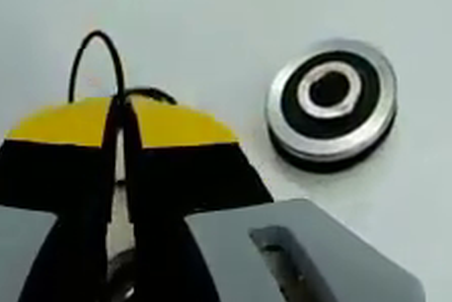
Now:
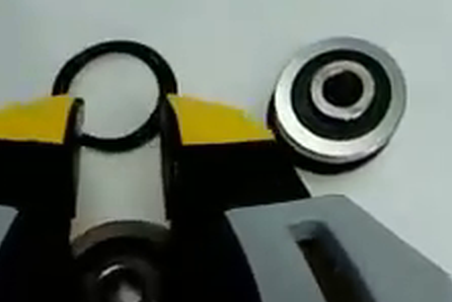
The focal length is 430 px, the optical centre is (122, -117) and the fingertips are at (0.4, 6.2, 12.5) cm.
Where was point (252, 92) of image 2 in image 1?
[247, 105]
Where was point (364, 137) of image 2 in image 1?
[353, 133]
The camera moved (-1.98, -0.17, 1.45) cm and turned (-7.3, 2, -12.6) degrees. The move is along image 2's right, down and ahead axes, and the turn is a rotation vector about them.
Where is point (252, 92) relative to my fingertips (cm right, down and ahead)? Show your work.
Same point in image 1: (247, 105)
Lens distortion: too large to triangulate
Estimated depth ≈ 13.2 cm
Right of the camera ≈ 4.5 cm
Down from the camera ≈ 7.3 cm
Offset = (right, down, depth) - fingertips = (4.5, 7.3, 13.2) - (0.4, 6.2, 12.5) = (4.1, 1.1, 0.7) cm
Between the fingers? maybe
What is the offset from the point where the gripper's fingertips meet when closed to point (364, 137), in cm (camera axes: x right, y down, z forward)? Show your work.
Same point in image 1: (353, 133)
Lens distortion: too large to triangulate
Estimated depth ≈ 9.1 cm
Right of the camera ≈ 6.8 cm
Down from the camera ≈ 7.1 cm
Offset = (right, down, depth) - fingertips = (6.8, 7.1, 9.1) - (0.4, 6.2, 12.5) = (6.4, 0.9, -3.4) cm
Between the fingers? no
